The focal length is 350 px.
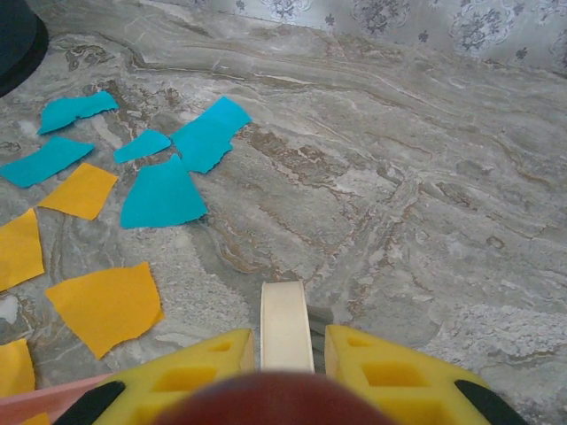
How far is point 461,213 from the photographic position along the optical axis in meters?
0.300

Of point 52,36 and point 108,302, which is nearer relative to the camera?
point 108,302

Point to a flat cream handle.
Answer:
[285, 323]

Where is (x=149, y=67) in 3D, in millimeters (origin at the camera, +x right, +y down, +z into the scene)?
(-152, -163, 386)

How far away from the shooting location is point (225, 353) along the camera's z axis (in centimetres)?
7.6

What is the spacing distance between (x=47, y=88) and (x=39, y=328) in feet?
0.853

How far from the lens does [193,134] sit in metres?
0.334

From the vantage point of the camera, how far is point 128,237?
273 mm

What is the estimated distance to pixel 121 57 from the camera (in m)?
0.394

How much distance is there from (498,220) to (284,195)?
187 mm

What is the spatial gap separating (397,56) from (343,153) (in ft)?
0.589

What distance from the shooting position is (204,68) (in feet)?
1.278

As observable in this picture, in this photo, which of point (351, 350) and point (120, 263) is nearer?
point (351, 350)

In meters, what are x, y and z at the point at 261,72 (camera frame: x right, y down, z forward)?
(-0.026, -0.159, 0.390)

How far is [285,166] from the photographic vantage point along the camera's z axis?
0.319 m

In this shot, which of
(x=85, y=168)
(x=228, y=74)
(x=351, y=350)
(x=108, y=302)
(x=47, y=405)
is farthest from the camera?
(x=228, y=74)

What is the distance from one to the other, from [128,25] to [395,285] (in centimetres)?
43.5

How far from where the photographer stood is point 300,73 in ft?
1.284
